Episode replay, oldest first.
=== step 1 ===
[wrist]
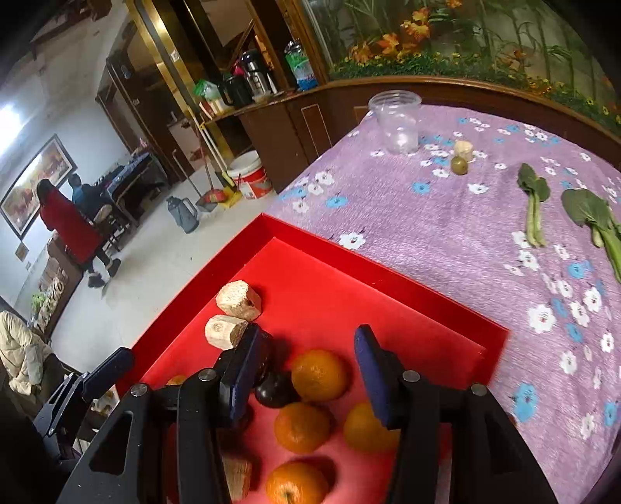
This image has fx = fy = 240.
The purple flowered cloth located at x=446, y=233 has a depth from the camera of 19.8 cm.
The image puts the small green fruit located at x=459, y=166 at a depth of 23.5 cm.
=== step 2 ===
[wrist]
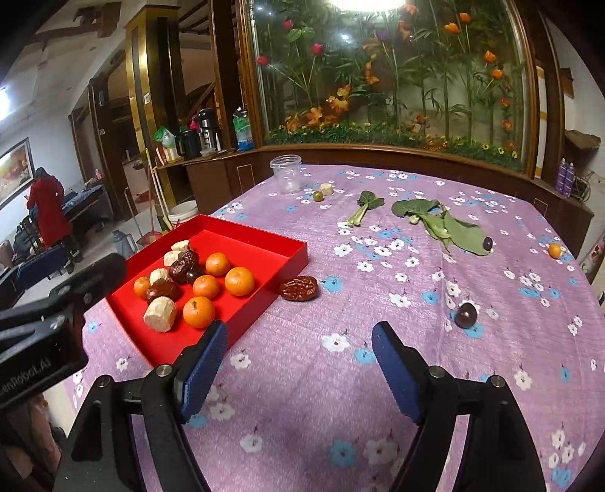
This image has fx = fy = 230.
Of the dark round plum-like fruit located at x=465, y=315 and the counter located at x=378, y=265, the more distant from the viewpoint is the counter.
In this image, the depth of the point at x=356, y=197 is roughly 49.7 cm.
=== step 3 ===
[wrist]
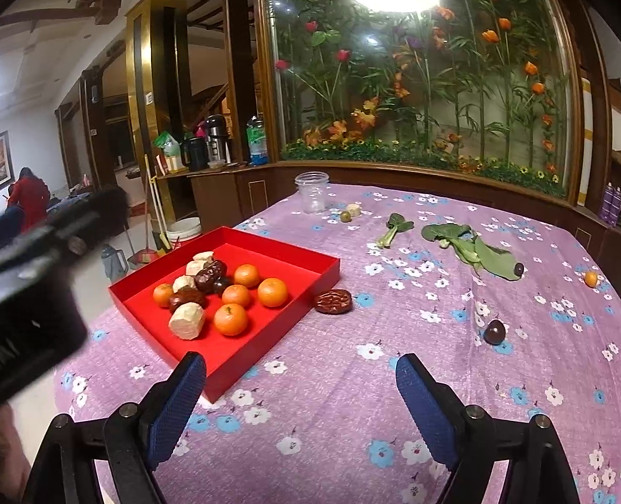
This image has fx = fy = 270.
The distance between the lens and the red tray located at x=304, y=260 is 38.5 cm.
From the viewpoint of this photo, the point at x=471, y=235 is 49.3 cm away.
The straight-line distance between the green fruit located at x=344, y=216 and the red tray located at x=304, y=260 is 20.7 cm.
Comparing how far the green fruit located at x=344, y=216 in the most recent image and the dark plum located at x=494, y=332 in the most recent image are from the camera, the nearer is the dark plum.
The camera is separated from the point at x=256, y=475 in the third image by 13.8 cm.
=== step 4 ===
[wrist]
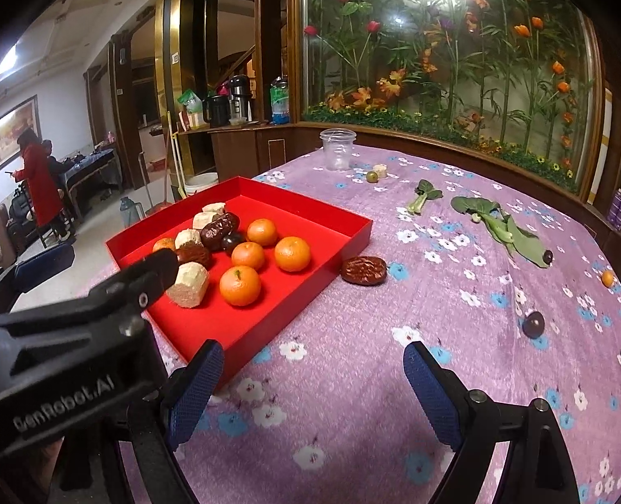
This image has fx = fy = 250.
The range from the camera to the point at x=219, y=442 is 11.8 cm.
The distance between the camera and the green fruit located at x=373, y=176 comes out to 46.2 cm.
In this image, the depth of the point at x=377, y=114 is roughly 123.3 cm.
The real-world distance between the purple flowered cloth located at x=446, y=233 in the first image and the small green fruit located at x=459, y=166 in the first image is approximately 11.7 cm.
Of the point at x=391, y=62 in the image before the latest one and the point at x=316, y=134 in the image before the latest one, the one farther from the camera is the point at x=316, y=134 in the image before the latest one.
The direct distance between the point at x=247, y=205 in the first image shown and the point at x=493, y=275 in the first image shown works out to 190.7 cm.
